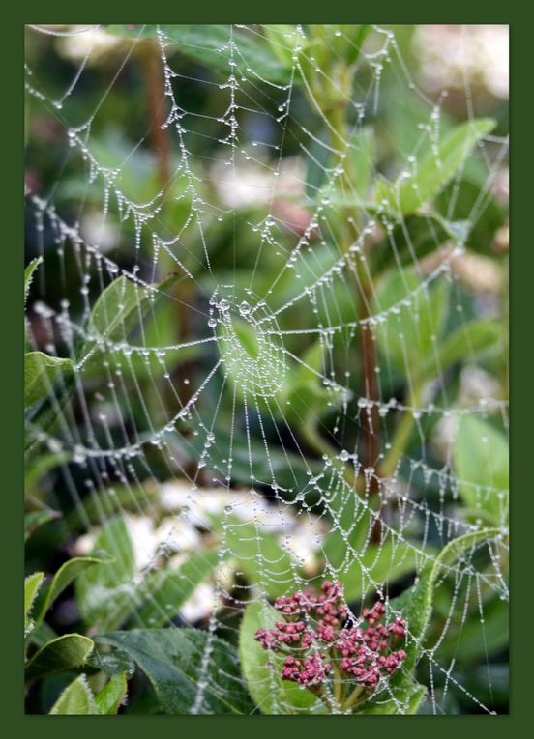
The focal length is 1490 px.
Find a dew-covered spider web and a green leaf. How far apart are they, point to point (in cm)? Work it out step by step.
Dew-covered spider web: at (277, 339), depth ≈ 57.3 cm
Green leaf: at (218, 48), depth ≈ 51.9 cm
Difference across the image ≈ 10.2 cm
Depth difference = 57.3 - 51.9 = 5.4 cm
Distance = √(difference across the image² + depth difference²) = √(10.2² + 5.4²) = 11.5 cm
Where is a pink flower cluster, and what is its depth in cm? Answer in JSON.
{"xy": [333, 639], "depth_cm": 48.0}
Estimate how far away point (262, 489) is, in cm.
54.7
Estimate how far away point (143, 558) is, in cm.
54.2
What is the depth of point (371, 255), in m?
0.569
